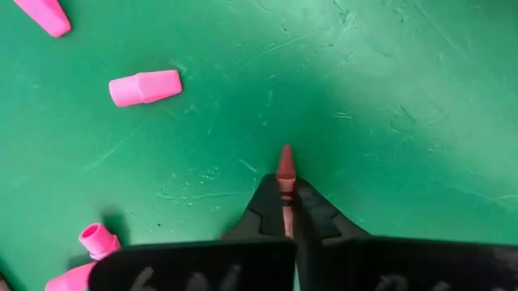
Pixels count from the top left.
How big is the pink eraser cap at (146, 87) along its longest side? 2.7 centimeters
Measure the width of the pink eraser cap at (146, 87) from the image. 1.1 centimeters
